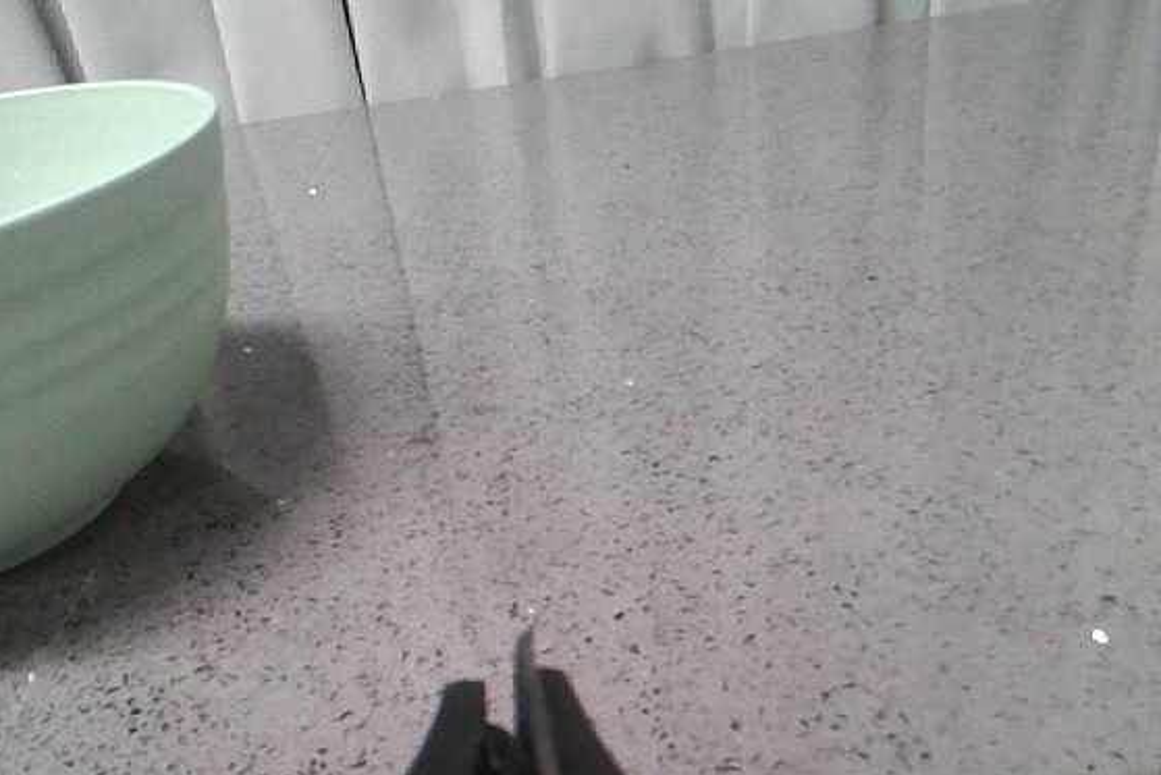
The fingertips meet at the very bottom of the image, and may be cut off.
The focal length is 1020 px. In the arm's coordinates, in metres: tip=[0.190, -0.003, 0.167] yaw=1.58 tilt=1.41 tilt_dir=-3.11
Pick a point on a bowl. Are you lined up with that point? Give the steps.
Bowl: at (11, 310)
Spot straight below the gripper: below the image
Offset right in the image ≈ -0.096 m
Offset up in the image ≈ 0.111 m
Image right, in the arm's axes = (cos(yaw), sin(yaw)) = (cos(1.58), sin(1.58)) = (-0.009, 1.000)
Image up, in the arm's axes = (-sin(yaw), cos(yaw)) = (-1.000, -0.009)
Move = offset right × image right + offset up × image up = -0.096 × (-0.009, 1.000) + 0.111 × (-1.000, -0.009) = (-0.110, -0.097) m
Goal = tip + move = (0.190, -0.003) + (-0.110, -0.097) = (0.080, -0.100) m
Distance to move = √((-0.110)² + (-0.097)²) = 0.147 m
Lined up (within 0.02 m)? 0.147 ≥ 0.02, so no
